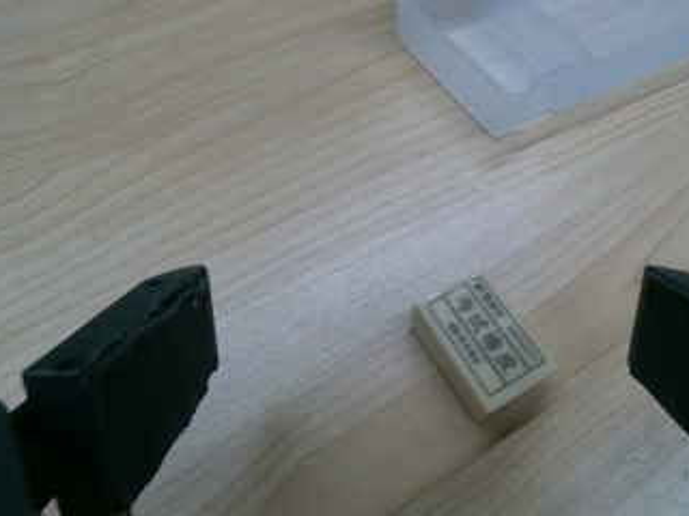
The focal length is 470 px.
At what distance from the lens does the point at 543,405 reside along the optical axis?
0.382 feet

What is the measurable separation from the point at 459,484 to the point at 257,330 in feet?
0.21

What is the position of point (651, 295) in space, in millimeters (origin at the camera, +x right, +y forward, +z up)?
(54, 79, -7)

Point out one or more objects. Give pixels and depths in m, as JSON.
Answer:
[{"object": "small cream eraser", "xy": [483, 345], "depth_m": 0.112}]

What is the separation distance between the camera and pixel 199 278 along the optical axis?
85 mm

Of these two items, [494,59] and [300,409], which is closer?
[300,409]

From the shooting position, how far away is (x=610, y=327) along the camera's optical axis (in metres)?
0.13

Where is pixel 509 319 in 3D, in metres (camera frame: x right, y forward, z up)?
(0.042, 0.115, -0.015)

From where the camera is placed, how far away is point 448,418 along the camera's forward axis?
116mm

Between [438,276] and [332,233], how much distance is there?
3.5 cm

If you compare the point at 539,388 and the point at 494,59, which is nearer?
the point at 539,388

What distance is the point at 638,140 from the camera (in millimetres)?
162

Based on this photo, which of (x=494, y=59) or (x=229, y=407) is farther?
(x=494, y=59)

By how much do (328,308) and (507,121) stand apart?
0.09 m

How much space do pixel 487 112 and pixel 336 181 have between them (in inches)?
2.30

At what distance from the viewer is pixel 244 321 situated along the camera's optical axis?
132mm

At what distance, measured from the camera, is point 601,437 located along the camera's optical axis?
112 mm

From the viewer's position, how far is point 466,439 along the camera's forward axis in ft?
0.37
